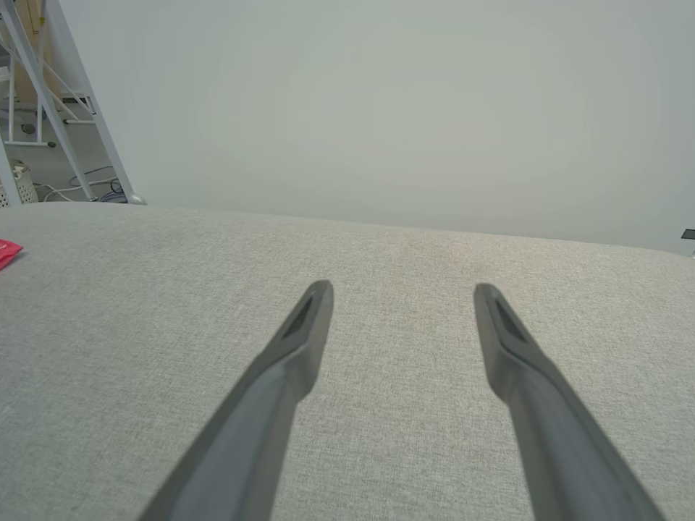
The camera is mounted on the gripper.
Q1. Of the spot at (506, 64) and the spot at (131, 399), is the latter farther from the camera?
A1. no

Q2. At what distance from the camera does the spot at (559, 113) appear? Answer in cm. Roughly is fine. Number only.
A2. 52

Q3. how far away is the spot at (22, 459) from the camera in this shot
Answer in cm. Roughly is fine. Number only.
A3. 24

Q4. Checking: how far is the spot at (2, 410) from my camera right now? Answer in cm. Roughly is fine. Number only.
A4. 27

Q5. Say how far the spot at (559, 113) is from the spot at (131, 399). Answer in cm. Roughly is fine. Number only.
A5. 64

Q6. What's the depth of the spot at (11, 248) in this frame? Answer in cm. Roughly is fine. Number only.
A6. 42

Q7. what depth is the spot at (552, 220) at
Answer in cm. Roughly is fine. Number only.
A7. 62

